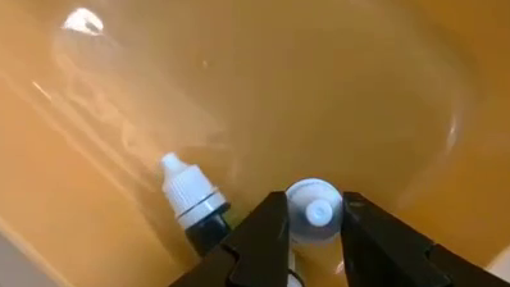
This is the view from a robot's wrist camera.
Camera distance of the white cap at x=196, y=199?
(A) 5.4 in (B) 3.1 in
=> A
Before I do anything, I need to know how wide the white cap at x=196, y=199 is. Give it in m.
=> 0.015 m
